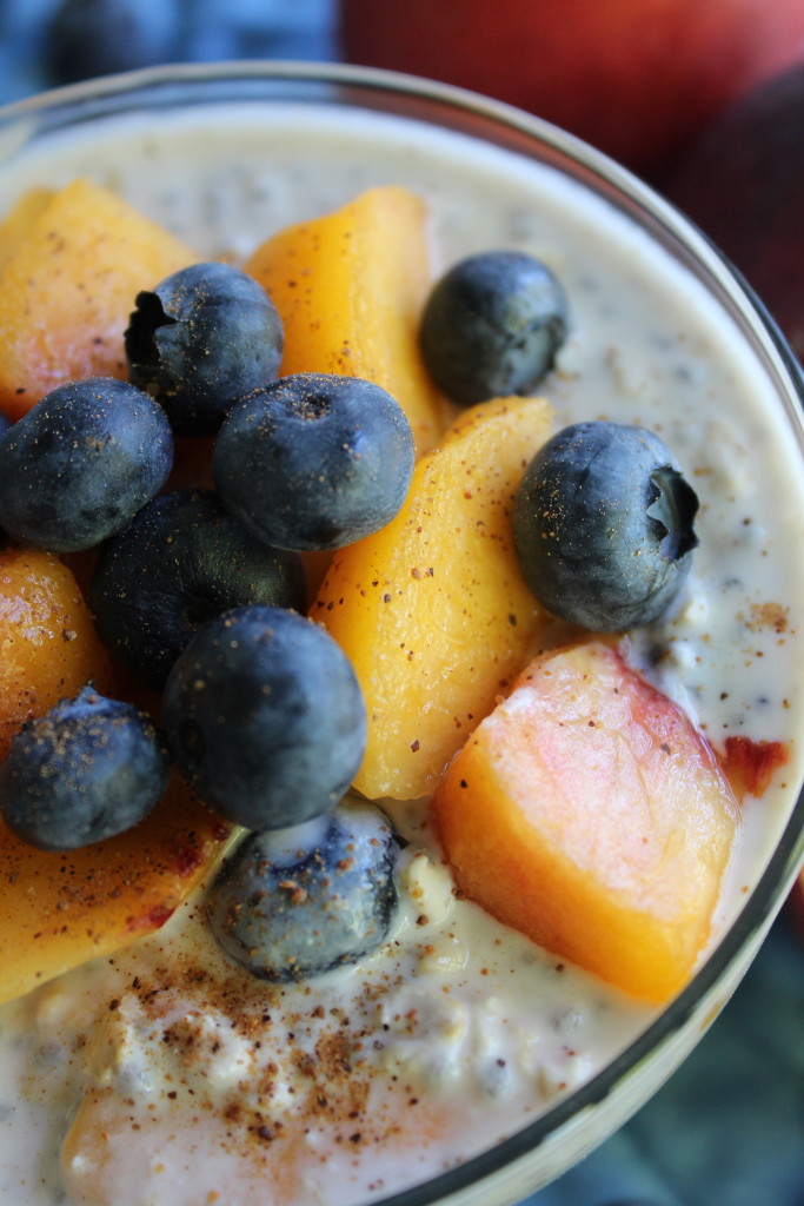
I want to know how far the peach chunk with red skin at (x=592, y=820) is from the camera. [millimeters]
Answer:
Roughly 124 mm from the viewpoint.
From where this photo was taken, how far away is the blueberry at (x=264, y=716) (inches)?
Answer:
Depth: 4.4 in.
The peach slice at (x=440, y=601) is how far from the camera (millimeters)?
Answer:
About 129 mm from the camera.
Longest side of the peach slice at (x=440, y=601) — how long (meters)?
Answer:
I make the peach slice at (x=440, y=601) about 0.030 m.
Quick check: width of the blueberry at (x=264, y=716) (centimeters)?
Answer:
I'd say 1.5 cm.
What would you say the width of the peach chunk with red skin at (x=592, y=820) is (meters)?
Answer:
Around 0.020 m across.
